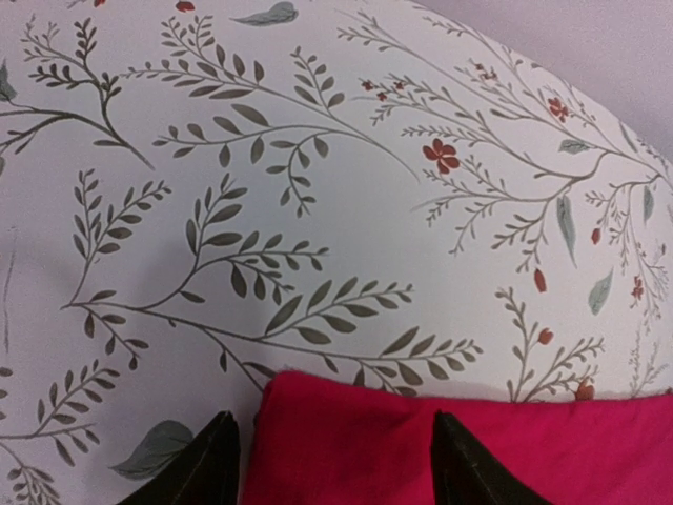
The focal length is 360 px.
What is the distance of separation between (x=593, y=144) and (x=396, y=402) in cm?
17.6

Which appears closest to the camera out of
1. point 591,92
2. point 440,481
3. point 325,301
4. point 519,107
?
point 440,481

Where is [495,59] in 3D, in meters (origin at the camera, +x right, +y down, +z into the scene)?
(0.083, -0.096, 0.153)

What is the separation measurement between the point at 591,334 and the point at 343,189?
0.434ft

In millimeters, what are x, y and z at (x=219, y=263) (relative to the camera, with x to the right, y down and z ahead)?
(-35, 5, 105)

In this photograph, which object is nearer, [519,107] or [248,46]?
[248,46]

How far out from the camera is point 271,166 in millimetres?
115

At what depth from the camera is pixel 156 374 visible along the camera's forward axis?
0.094 m

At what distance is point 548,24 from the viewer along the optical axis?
14.9cm

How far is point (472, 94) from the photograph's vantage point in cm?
14.3

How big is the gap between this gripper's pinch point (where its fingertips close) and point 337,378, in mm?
17

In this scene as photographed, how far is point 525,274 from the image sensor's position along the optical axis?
5.13 inches

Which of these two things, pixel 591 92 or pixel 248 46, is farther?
pixel 591 92

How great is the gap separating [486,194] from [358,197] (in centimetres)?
5.4

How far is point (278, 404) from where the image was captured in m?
0.099

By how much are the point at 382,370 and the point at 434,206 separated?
0.060 meters

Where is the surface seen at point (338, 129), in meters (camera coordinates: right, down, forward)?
(0.002, -0.042, 0.123)

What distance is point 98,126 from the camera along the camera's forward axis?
103 millimetres

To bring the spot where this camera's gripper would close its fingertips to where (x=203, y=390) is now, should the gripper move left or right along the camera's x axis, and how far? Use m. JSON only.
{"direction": "left", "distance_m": 0.039}

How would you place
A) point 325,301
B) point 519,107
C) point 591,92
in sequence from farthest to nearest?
point 591,92 > point 519,107 > point 325,301

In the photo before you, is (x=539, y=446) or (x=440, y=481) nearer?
(x=440, y=481)

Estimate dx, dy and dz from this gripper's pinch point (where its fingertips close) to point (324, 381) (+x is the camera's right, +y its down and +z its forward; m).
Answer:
(-0.003, -0.011, 0.010)

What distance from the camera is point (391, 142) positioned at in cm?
12.7

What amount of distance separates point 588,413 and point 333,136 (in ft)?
0.541

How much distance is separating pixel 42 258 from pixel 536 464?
0.200 meters

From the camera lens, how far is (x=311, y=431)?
9.9cm

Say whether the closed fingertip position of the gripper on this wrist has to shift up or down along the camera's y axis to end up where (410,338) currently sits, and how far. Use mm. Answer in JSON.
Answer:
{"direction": "up", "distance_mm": 22}
